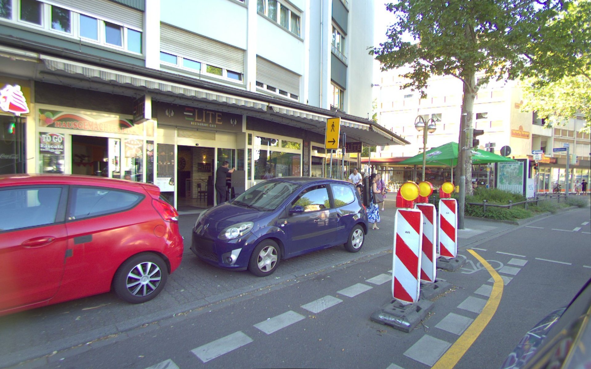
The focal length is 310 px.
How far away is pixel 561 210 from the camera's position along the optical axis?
1354cm

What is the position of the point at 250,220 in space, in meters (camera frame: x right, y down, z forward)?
(-0.63, 0.58, 4.60)

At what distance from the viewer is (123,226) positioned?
11.4 feet

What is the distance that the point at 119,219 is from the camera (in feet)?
11.4

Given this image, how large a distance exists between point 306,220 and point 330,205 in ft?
2.31

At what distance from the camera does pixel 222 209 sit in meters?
5.14

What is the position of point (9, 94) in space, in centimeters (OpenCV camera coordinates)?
(-639, -189, 692)

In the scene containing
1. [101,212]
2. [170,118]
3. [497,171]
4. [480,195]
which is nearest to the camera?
[101,212]

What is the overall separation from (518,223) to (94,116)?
43.6 feet

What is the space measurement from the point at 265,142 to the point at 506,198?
9759mm

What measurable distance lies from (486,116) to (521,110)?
132 inches

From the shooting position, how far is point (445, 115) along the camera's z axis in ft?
105

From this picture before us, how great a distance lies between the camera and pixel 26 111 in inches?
280

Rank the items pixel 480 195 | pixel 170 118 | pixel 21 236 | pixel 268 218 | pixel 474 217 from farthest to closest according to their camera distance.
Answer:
pixel 480 195 > pixel 474 217 > pixel 170 118 > pixel 268 218 > pixel 21 236

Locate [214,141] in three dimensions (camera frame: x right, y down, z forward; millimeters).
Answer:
(-2835, -1387, 11186)

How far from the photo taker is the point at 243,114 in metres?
11.1

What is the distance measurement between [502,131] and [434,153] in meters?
19.2

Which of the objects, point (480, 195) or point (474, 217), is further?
point (480, 195)

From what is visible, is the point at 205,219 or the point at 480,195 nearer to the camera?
the point at 205,219

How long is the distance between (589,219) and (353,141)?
34.1 feet

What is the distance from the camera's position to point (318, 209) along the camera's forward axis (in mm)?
5451

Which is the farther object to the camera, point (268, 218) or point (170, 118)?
point (170, 118)

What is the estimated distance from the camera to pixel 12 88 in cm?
699
